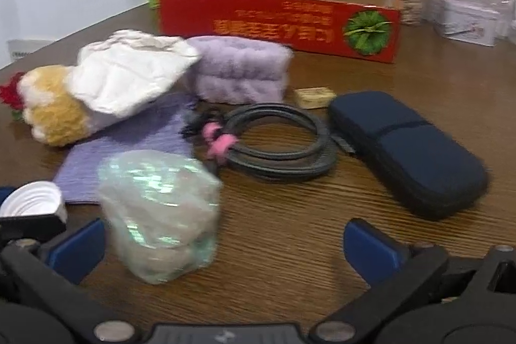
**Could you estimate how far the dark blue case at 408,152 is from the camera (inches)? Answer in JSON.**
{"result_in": 9}

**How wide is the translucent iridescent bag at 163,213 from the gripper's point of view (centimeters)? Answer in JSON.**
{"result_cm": 5}

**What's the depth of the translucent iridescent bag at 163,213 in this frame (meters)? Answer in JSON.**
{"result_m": 0.16}

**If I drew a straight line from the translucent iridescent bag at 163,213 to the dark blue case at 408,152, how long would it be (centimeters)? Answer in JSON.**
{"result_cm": 16}

